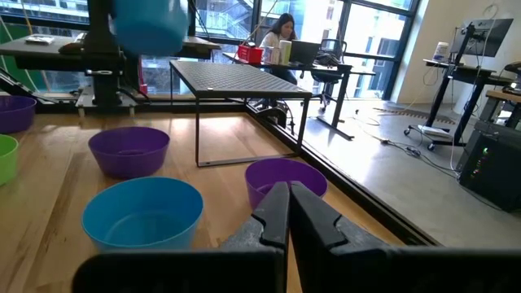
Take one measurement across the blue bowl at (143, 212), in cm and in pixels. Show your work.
Physical size: about 11.8 cm
Edges: (83, 215), (201, 211)
Size in the image = sqrt((201 - 83)^2 + (215 - 211)^2) = 118 px
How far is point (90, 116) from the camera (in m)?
0.611
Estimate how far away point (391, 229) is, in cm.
36.9
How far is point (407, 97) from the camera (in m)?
4.734
